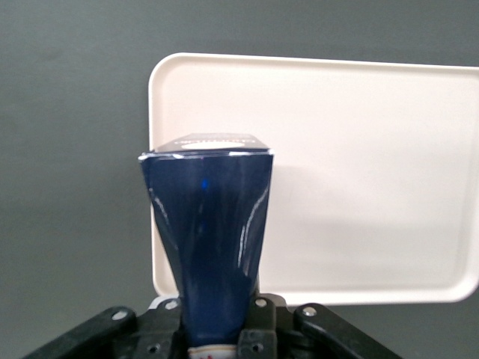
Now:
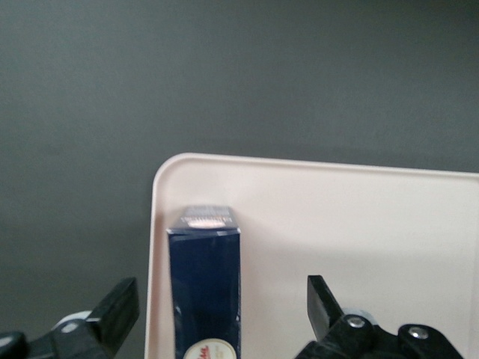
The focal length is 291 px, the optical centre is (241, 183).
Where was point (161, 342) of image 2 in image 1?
hidden
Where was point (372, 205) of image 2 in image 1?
[367, 103]
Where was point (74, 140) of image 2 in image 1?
[70, 44]
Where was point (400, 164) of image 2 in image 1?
[397, 60]
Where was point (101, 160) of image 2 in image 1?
[98, 63]
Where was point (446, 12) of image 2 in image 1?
out of view
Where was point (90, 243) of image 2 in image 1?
[96, 145]
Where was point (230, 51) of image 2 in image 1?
out of view
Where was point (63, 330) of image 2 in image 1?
on the gripper
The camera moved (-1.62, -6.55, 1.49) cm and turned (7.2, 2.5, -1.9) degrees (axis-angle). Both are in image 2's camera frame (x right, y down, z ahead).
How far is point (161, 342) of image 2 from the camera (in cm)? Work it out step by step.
In image 1: hidden, so can't triangulate
Depth by eye ≈ 28.9 cm
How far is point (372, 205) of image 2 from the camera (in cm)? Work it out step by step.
In image 1: (367, 103)
Lens distortion: small
Without the rotation = (367, 103) rotated by (-7.2, -2.5, 1.9) degrees = (351, 146)
Disparity in y = 146 - 205 = -59 px
Pixels from centre = 146 - 183 = -37 px
Depth = (focal length · move down - pixels from centre · move ahead) / disparity = (291 · (-6.55) - (-37) · 1.49) / (-59) = (-1906.05 - (-55.13)) / (-59) = -1850.92 / (-59) = 31.4 cm
